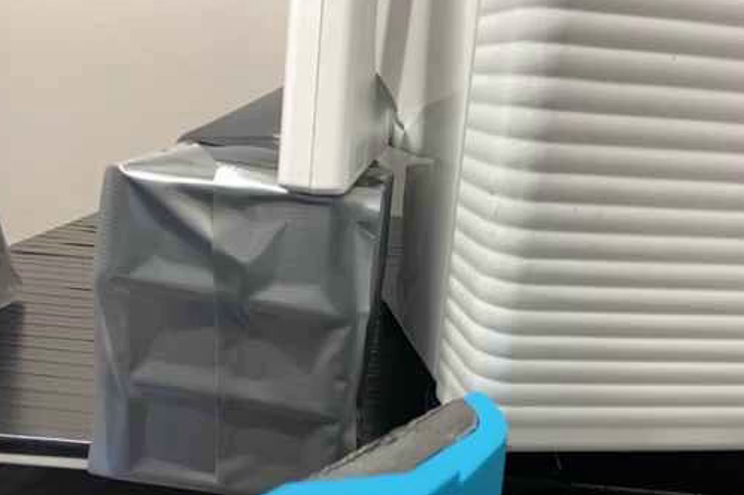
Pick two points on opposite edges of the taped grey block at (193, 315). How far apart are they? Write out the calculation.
Actual size: about 8.7 cm
Edge pixels: (96, 305), (368, 333)
Size in the image = sqrt((368 - 96)^2 + (333 - 305)^2) = 273 px
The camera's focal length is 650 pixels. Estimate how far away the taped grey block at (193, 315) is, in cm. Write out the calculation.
Depth = focal length * actual size / size in the image = 650 * 8.7 / 273 = 20.7 cm
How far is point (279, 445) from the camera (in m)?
0.223
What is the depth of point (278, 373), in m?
0.213
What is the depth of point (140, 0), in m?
0.684
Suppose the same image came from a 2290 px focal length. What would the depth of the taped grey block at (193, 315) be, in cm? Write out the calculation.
Depth = focal length * actual size / size in the image = 2290 * 8.7 / 273 = 73.0 cm
